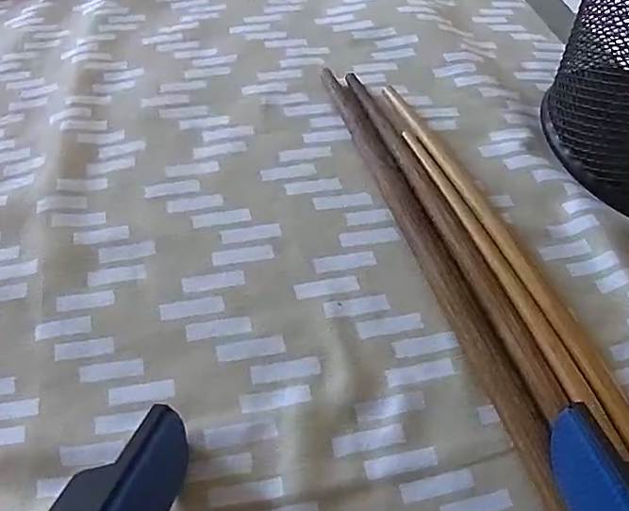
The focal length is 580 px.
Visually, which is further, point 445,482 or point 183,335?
point 183,335

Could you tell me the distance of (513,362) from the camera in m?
0.13

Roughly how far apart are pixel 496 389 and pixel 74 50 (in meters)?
0.20

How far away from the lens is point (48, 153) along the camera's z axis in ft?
0.57

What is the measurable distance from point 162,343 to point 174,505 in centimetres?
4.0

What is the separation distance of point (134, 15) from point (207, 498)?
0.643 ft

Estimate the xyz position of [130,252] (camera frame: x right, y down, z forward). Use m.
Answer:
(-0.050, -0.001, 0.153)

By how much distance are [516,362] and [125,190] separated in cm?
11.9

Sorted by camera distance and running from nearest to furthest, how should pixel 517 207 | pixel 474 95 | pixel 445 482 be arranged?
pixel 445 482 → pixel 517 207 → pixel 474 95

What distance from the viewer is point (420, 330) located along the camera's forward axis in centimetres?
14.1

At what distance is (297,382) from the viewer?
0.433 feet

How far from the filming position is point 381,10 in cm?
22.5

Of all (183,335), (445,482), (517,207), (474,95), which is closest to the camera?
(445,482)

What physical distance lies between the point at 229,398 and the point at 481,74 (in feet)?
0.48

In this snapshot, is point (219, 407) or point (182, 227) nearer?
point (219, 407)

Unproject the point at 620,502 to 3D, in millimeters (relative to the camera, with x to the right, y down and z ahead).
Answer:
(48, 40, 77)

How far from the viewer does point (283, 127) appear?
0.18 m

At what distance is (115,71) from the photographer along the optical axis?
201 millimetres

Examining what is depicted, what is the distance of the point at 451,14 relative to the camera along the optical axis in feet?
0.75

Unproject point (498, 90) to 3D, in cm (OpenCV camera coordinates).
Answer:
(6.5, -5.9, 19.5)

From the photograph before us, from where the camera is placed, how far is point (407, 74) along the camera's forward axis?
20.2cm

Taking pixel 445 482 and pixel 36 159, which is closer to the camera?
pixel 445 482
